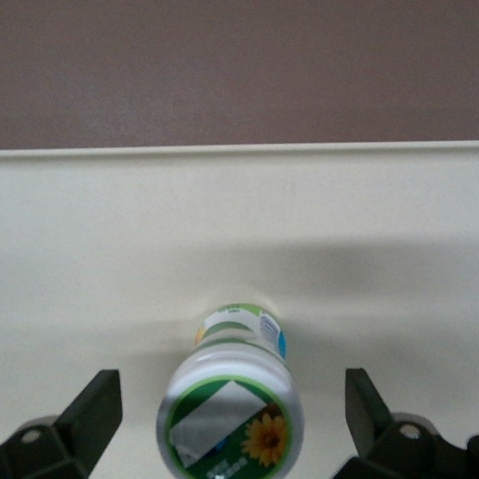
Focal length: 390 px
> Gripper pointing at the tray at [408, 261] with under 5 centimetres of offset from its axis?
A) Yes
B) No
B
> the bottle relative to the jaws, all three axes please
0.0 centimetres left / 0.7 centimetres down / 1.8 centimetres back.
> What is the remaining forward travel for the fingers to reach the tray?
A) 6.7 centimetres
B) 4.7 centimetres
A
